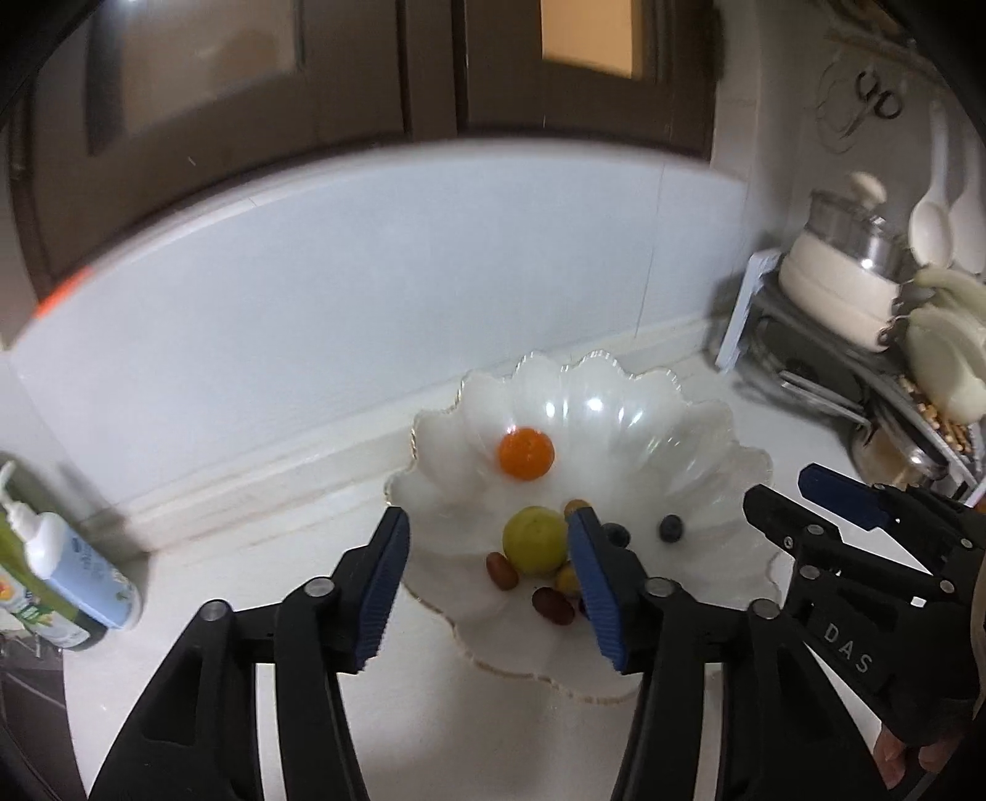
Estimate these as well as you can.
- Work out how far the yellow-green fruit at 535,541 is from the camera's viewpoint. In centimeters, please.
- roughly 23.3 cm
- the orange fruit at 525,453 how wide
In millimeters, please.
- roughly 47 mm
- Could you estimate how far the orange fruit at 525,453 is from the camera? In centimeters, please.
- roughly 30.2 cm
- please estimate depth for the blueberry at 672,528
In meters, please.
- roughly 0.264 m
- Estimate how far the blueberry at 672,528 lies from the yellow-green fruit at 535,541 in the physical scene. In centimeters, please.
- roughly 11.9 cm
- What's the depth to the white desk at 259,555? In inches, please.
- roughly 10.6 in
